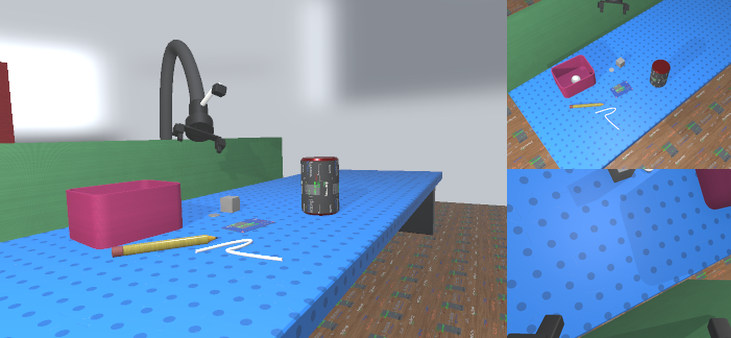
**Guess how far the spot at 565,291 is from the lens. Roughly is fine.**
About 25 centimeters.

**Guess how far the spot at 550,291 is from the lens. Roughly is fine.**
About 25 centimeters.

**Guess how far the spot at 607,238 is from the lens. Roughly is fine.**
About 27 centimeters.

